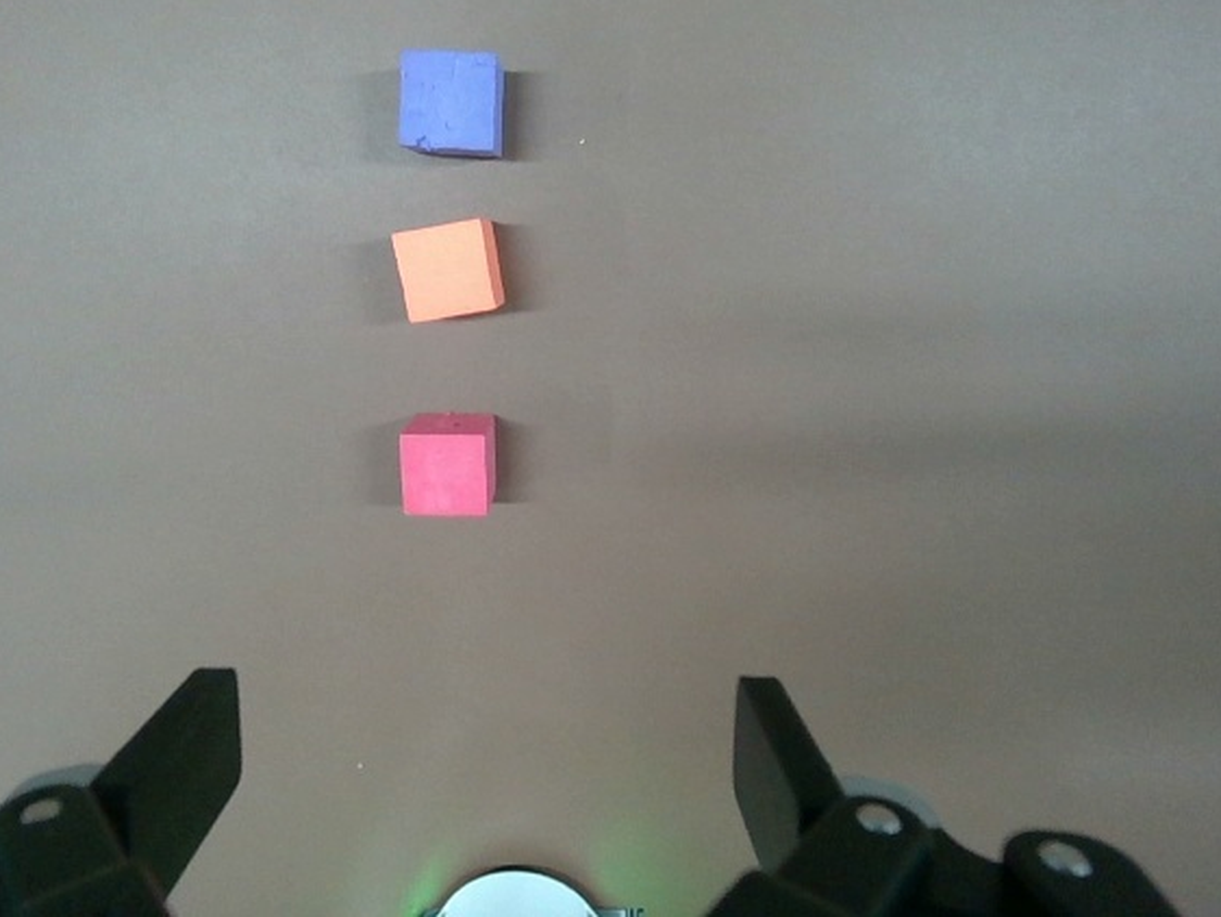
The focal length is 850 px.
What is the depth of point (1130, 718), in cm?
66.4
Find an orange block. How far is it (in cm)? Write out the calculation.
Position in the image: (450, 266)
Edges: (400, 278), (499, 262)
Span in pixels = sqrt((499 - 400)^2 + (278 - 262)^2) = 100 px
True span: about 6.5 cm
Depth = focal length * true span / span in pixels = 850 * 6.5 / 100 = 55.2 cm
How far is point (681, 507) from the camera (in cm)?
64.3
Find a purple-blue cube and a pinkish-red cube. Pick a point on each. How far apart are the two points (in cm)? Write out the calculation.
Purple-blue cube: at (450, 90), depth: about 53.1 cm
Pinkish-red cube: at (444, 448), depth: about 58.3 cm
Gap across the image: about 23.0 cm
Depth gap = 58.3 - 53.1 = 5.2 cm
Straight-line distance = sqrt(gap across the image^2 + depth gap^2) = sqrt(23.0^2 + 5.2^2) = 23.6 cm
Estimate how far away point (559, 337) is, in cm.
62.0
